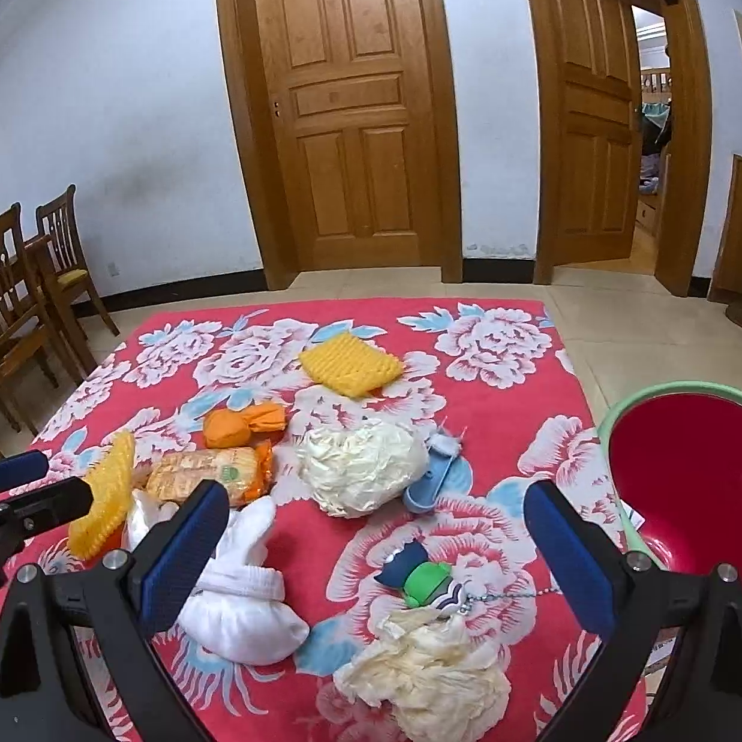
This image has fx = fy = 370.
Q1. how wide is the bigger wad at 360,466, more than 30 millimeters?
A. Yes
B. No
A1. A

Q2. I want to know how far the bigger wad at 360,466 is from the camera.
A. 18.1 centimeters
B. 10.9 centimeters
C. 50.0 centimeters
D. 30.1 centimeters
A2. A

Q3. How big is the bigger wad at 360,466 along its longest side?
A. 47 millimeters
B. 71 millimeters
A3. B

